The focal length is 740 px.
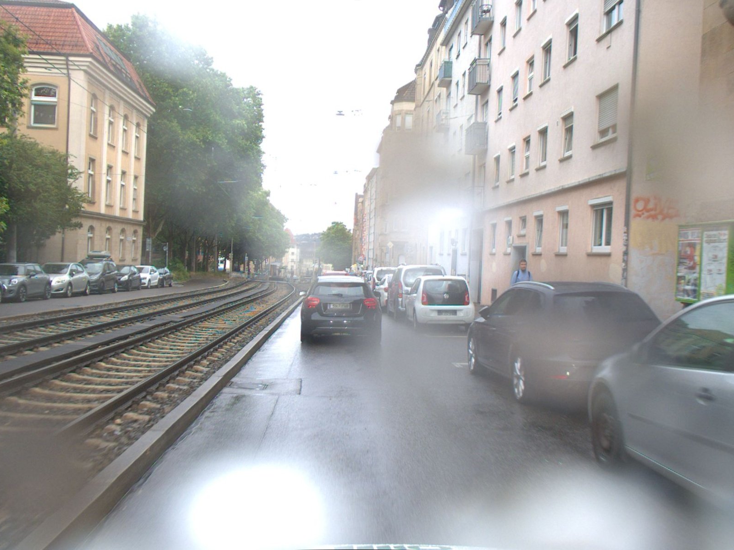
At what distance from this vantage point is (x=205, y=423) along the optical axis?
7398 millimetres

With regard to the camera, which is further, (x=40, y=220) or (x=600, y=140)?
(x=40, y=220)

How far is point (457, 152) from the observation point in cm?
4203

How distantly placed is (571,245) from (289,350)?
10.6 m

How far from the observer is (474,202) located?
3638 centimetres

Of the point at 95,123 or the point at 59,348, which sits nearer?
the point at 59,348

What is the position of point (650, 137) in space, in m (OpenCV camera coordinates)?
(6.40, -2.97, 16.84)

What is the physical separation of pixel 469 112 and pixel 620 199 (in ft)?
72.0

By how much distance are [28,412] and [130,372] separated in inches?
121

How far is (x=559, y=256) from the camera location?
74.6 ft

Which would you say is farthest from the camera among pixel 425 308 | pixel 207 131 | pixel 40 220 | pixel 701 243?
pixel 207 131

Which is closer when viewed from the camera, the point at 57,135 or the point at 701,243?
the point at 701,243

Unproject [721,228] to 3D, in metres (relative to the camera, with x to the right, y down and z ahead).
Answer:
(6.18, -0.78, 13.01)

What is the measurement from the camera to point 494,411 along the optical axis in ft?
27.3

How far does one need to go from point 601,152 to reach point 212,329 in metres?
11.1

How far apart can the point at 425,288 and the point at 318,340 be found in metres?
5.01

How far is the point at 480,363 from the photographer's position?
11.6 m

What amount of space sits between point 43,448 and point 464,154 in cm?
3560

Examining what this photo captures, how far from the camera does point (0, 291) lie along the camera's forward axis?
25365 millimetres

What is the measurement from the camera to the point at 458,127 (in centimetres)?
4225

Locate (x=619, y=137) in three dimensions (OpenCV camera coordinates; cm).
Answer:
(620, -321, 1829)

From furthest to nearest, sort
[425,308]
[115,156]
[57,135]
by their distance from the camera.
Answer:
1. [115,156]
2. [57,135]
3. [425,308]

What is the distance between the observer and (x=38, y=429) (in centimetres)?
705
